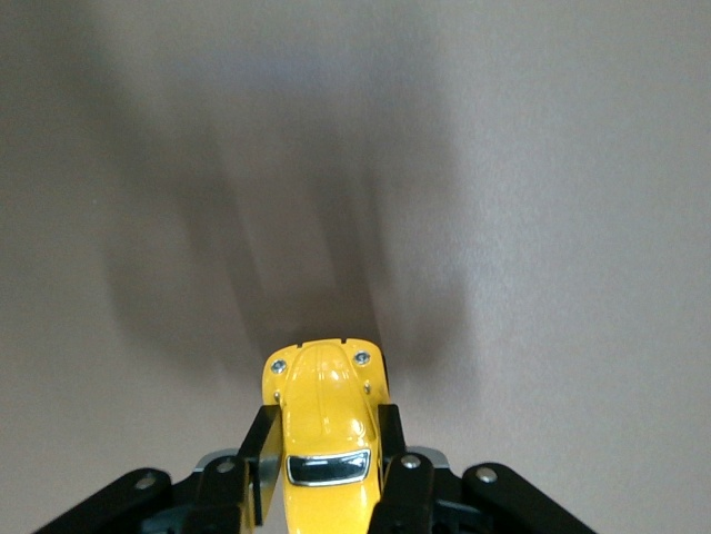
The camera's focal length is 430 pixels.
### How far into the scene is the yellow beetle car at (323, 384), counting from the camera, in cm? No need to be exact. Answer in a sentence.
The depth of the yellow beetle car at (323, 384) is 15 cm.

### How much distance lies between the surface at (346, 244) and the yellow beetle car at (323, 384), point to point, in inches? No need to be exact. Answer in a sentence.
The distance from the surface at (346, 244) to the yellow beetle car at (323, 384) is 2 in.

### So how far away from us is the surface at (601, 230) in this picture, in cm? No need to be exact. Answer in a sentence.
The estimated depth of the surface at (601, 230) from the camera is 15 cm.

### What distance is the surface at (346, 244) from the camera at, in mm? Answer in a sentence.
From the viewpoint of this photo, the surface at (346, 244) is 160 mm away.

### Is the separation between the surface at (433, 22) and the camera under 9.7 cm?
No

